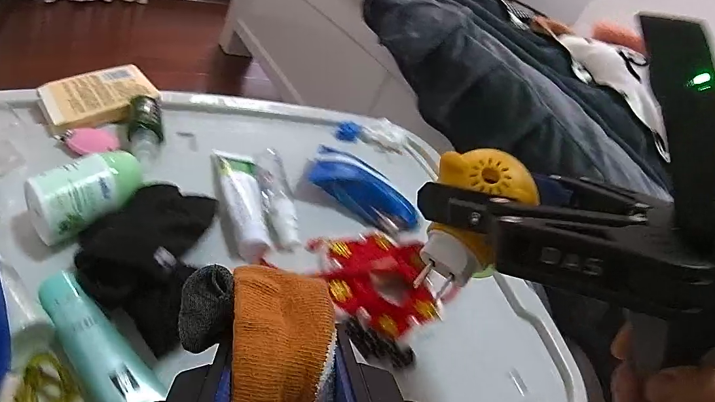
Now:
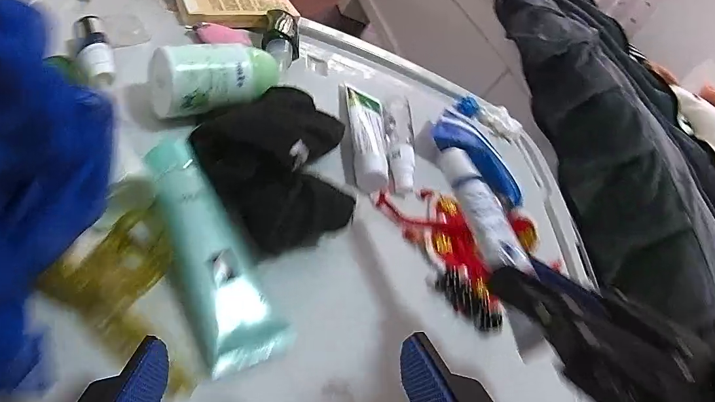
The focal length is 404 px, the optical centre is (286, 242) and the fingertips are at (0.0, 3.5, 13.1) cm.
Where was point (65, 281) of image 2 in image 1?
out of view
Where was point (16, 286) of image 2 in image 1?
out of view
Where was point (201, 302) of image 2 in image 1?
out of view
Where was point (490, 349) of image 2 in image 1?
[408, 383]
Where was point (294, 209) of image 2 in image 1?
[172, 310]
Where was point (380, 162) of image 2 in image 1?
[257, 228]
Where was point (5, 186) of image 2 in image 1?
out of view
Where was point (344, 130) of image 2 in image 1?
[216, 207]
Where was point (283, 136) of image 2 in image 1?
[144, 247]
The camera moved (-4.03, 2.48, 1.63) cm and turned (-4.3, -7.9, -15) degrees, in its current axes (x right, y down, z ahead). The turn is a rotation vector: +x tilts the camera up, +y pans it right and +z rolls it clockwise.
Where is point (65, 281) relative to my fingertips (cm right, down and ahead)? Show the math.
Same point in image 1: out of view, so can't triangulate
Estimated depth ≈ 15.3 cm
Right of the camera ≈ -9.4 cm
Down from the camera ≈ 1.7 cm
From the fingertips = (right, down, depth) - fingertips = (-9.4, 1.7, 15.3) - (0.0, 3.5, 13.1) = (-9.4, -1.8, 2.2) cm
If I closed now, would that point be between the fingertips? no
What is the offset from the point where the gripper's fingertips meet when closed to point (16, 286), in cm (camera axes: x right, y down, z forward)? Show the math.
Same point in image 1: out of view, so can't triangulate
Estimated depth ≈ 11.5 cm
Right of the camera ≈ -9.2 cm
Down from the camera ≈ 1.5 cm
From the fingertips = (right, down, depth) - fingertips = (-9.2, 1.5, 11.5) - (0.0, 3.5, 13.1) = (-9.2, -2.0, -1.6) cm
If I closed now, would that point be between the fingertips? no
